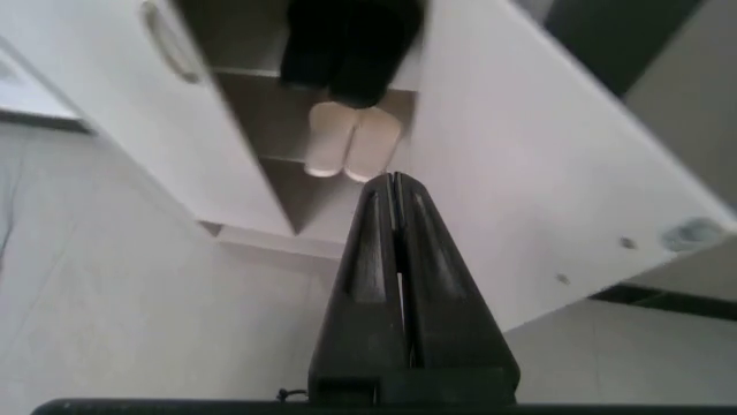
The point at (344, 98) is it farther from camera than the point at (320, 302)? Reply YES or NO.
NO

The point at (115, 161) is it farther from camera than the point at (275, 93)? Reply YES or NO.
YES

Estimate the camera's range to the point at (517, 337). Report lengths in meters.
0.90 metres

What is the Euclidean distance between the point at (115, 161) and the point at (517, 337)? Report lengths in meters.
1.22 metres

